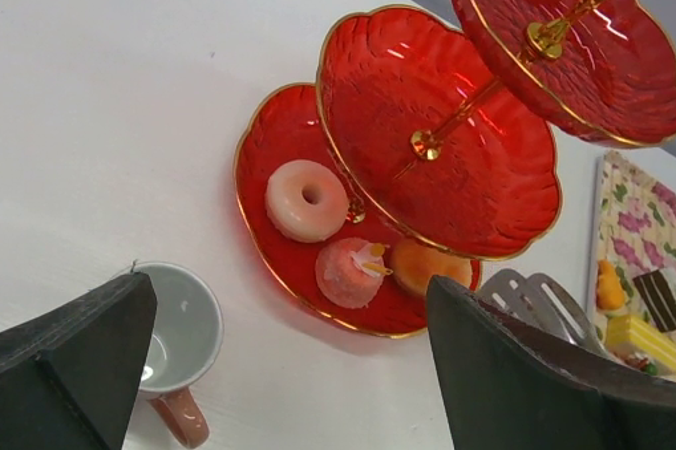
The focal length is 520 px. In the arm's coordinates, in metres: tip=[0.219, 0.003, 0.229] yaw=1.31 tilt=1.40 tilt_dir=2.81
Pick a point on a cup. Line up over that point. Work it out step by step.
Cup: pixel (186, 340)
Where the gripper would land: (187, 377)
Error right in the picture ~ 0.001 m
Error up in the picture ~ 0.026 m
Picture right, in the arm's axes = (cos(yaw), sin(yaw)) = (cos(1.31), sin(1.31)) = (0.258, 0.966)
Picture up, in the arm's axes = (-sin(yaw), cos(yaw)) = (-0.966, 0.258)
Move = error right * picture right + error up * picture up = 0.001 * (0.258, 0.966) + 0.026 * (-0.966, 0.258) = (-0.025, 0.008) m
Goal = tip + move = (0.219, 0.003) + (-0.025, 0.008) = (0.194, 0.011) m
Length of the move = sqrt((-0.025)**2 + 0.008**2) = 0.026 m
Lined up before moving (within 0.02 m)? 0.026 >= 0.02, so no
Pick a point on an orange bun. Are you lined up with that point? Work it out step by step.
Orange bun: pixel (416, 262)
Where the gripper would land: (187, 377)
Error right in the picture ~ 0.182 m
Error up in the picture ~ 0.119 m
Picture right, in the arm's axes = (cos(yaw), sin(yaw)) = (cos(1.31), sin(1.31)) = (0.258, 0.966)
Picture up, in the arm's axes = (-sin(yaw), cos(yaw)) = (-0.966, 0.258)
Move = error right * picture right + error up * picture up = 0.182 * (0.258, 0.966) + 0.119 * (-0.966, 0.258) = (-0.068, 0.207) m
Goal = tip + move = (0.219, 0.003) + (-0.068, 0.207) = (0.151, 0.210) m
Length of the move = sqrt((-0.068)**2 + 0.207**2) = 0.218 m
Lined up (within 0.02 m)? 0.218 >= 0.02, so no
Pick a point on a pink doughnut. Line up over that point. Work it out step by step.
Pink doughnut: pixel (307, 202)
Where the gripper would land: (187, 377)
Error right in the picture ~ 0.086 m
Error up in the picture ~ 0.152 m
Picture right, in the arm's axes = (cos(yaw), sin(yaw)) = (cos(1.31), sin(1.31)) = (0.258, 0.966)
Picture up, in the arm's axes = (-sin(yaw), cos(yaw)) = (-0.966, 0.258)
Move = error right * picture right + error up * picture up = 0.086 * (0.258, 0.966) + 0.152 * (-0.966, 0.258) = (-0.125, 0.122) m
Goal = tip + move = (0.219, 0.003) + (-0.125, 0.122) = (0.094, 0.125) m
Length of the move = sqrt((-0.125)**2 + 0.122**2) = 0.175 m
Lined up before moving (within 0.02 m)? 0.175 >= 0.02, so no
